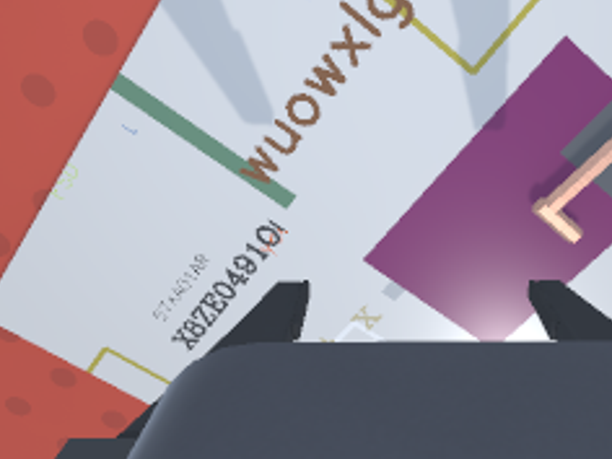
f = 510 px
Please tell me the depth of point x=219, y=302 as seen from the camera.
7.1 inches.
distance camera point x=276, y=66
5.6 inches.
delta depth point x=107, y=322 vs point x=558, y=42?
2.6 inches.
